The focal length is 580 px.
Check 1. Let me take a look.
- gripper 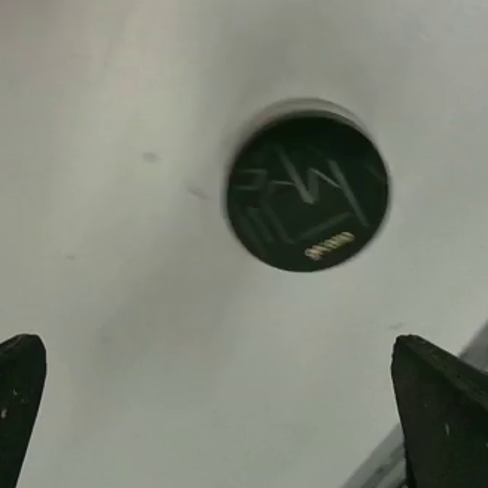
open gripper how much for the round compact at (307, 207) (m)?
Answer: Around 0.061 meters.
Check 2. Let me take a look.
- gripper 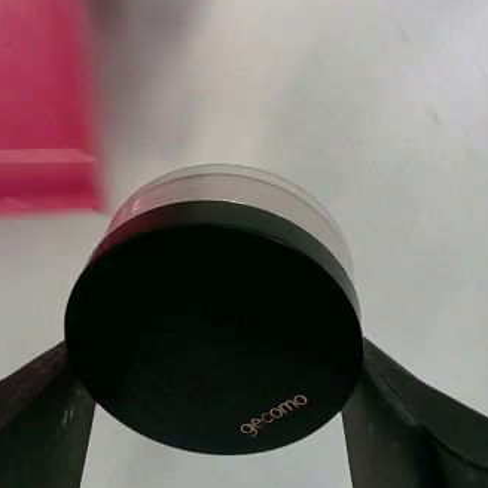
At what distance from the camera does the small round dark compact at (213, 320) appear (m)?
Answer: Around 0.115 meters.
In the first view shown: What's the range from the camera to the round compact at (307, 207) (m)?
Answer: Around 0.218 meters.
